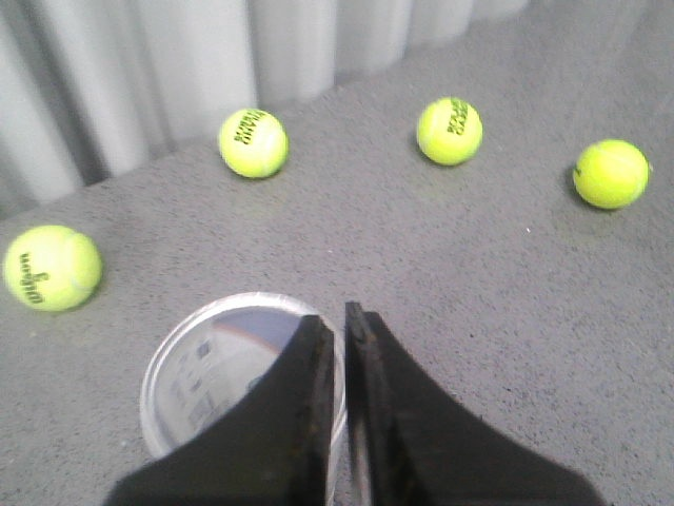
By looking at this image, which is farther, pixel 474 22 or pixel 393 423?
pixel 474 22

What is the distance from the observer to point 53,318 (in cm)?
42.2

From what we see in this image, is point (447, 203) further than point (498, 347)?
Yes

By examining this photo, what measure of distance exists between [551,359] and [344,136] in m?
0.316

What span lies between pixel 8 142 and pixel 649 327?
0.575m

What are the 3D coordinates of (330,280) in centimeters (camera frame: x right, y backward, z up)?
(-0.7, -46.4, -4.4)

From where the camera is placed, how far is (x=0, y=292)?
0.435 meters

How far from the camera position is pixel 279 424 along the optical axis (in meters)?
0.069

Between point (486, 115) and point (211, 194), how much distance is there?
13.44 inches

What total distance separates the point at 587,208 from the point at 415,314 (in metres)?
0.233

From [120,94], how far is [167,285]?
0.176 meters

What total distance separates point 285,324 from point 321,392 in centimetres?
13.0

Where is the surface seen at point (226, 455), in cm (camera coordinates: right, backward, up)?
(-1.3, -5.9, -2.5)

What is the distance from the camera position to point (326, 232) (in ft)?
1.640

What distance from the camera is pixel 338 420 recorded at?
22.1cm

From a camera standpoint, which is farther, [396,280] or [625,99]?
[625,99]

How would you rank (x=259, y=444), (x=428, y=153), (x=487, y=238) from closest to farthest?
(x=259, y=444), (x=487, y=238), (x=428, y=153)

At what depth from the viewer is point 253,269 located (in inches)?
18.38

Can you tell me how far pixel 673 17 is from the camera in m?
0.813

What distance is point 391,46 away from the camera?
655 mm

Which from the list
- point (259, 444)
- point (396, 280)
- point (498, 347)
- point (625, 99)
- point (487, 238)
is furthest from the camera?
point (625, 99)

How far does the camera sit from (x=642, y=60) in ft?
2.385

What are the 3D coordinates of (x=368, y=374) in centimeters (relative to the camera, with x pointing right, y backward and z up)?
(0.5, -8.6, -2.4)
